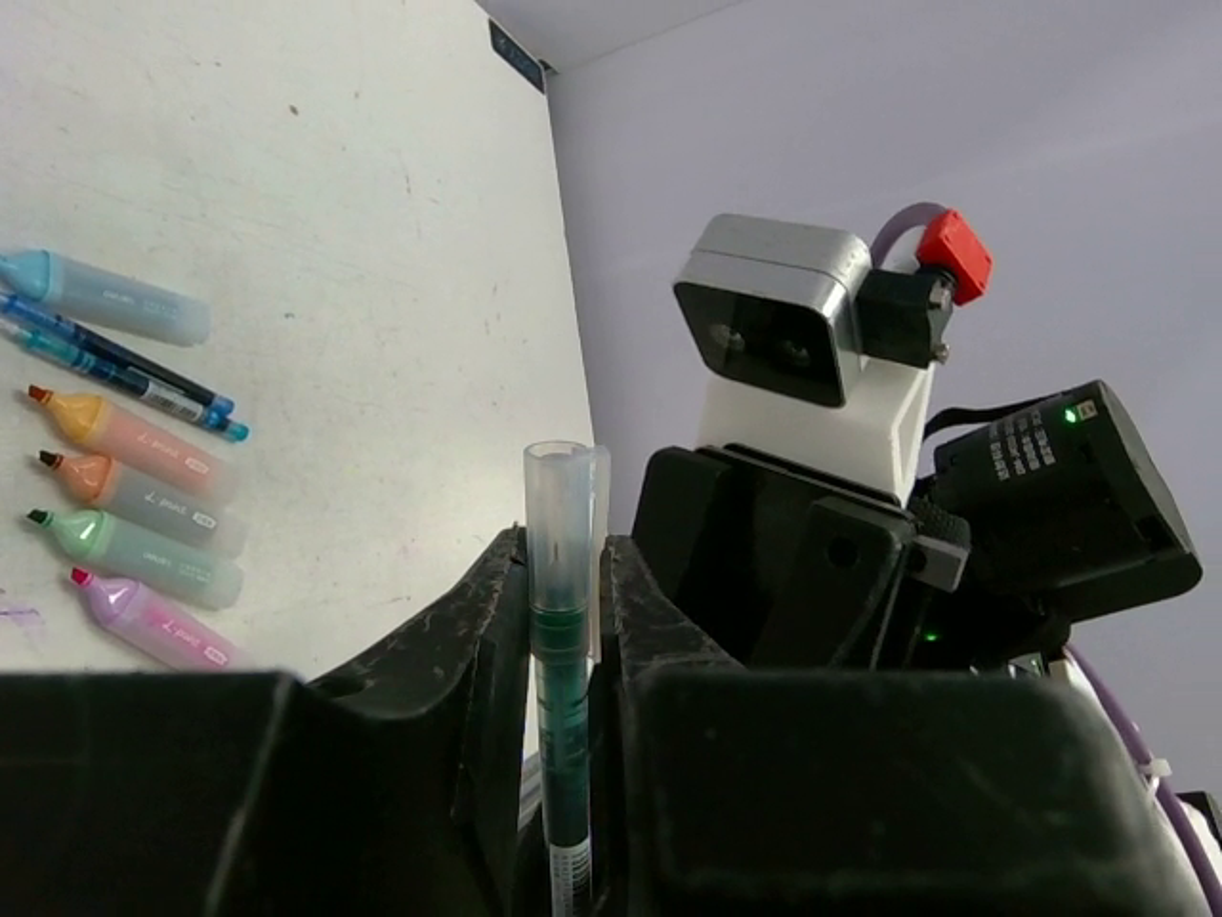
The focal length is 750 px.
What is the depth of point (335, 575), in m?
0.459
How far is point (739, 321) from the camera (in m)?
0.178
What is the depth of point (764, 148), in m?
0.786
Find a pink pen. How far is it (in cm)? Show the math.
Location: (125, 606)
Opposite edges: (141, 650), (169, 603)
Span in pixels = √((169 - 141)² + (650 - 603)²) = 55 px
True span ≈ 2.4 cm
Distance = focal length · true span / span in pixels = 750 · 2.4 / 55 = 32.7 cm
